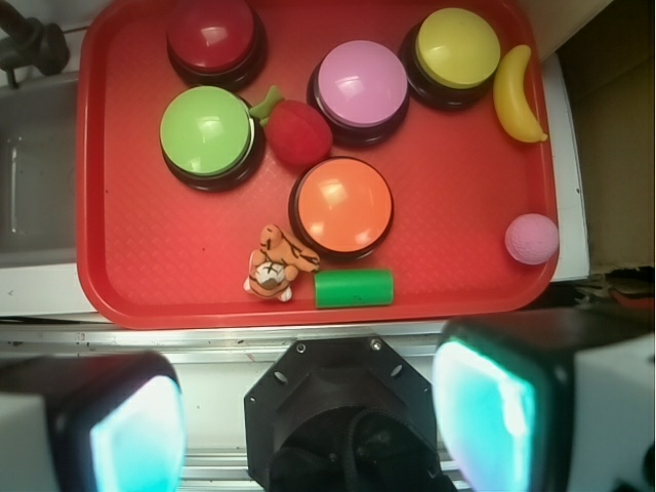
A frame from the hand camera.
Operator: what depth is the domed button at pixel <359, 84> at
[a] 15.5 cm
[b] 26.9 cm
[c] 9.0 cm
Robot: b
Operator: Do you know how wide the domed button at pixel <359, 84> is?
[a] 12.1 cm
[b] 19.2 cm
[c] 7.6 cm
[d] 4.8 cm
Robot: c
Operator: What's the range from the camera to the small ball at pixel <532, 238>?
[a] 37.7 cm
[b] 26.6 cm
Robot: b
